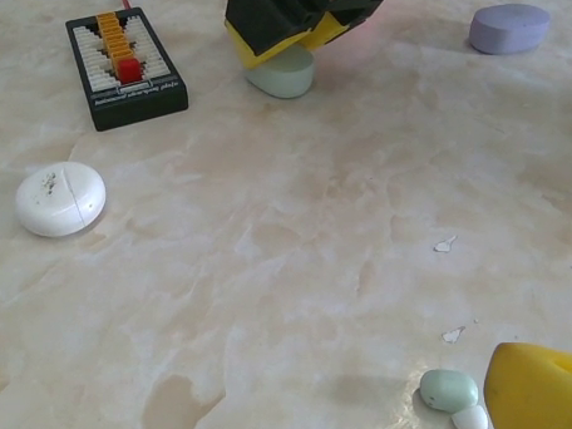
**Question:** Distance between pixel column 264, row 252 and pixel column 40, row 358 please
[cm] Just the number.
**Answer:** 11.8

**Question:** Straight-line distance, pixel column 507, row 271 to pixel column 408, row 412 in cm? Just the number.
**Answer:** 9.3

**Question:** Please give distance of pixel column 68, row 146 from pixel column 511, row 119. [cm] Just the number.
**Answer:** 29.8

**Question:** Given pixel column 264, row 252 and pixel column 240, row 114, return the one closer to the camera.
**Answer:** pixel column 264, row 252

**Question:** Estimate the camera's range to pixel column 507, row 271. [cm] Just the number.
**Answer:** 25.7

